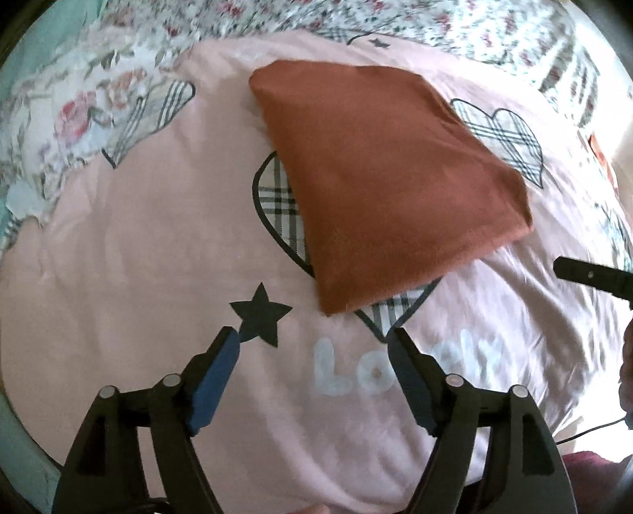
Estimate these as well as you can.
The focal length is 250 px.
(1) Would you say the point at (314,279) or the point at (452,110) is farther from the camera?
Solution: The point at (452,110)
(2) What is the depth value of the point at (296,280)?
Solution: Roughly 195 mm
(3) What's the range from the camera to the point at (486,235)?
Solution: Roughly 190 mm
